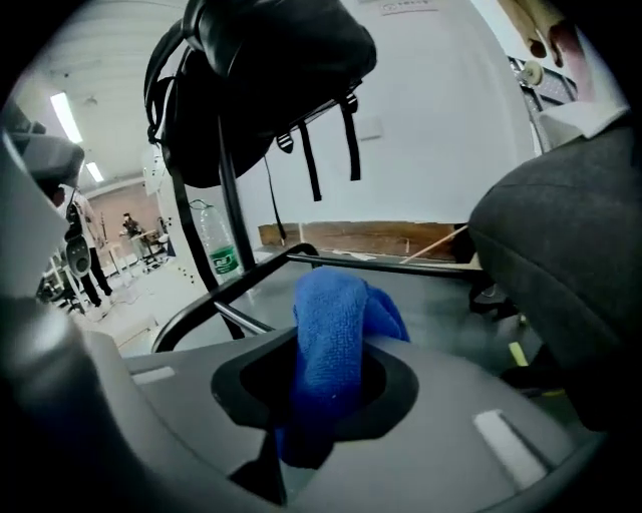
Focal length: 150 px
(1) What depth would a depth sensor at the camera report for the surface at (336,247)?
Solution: 75 cm.
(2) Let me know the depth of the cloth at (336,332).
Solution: 7 cm.
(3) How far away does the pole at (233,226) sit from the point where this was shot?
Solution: 22 cm.
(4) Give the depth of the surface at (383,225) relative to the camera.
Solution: 59 cm.
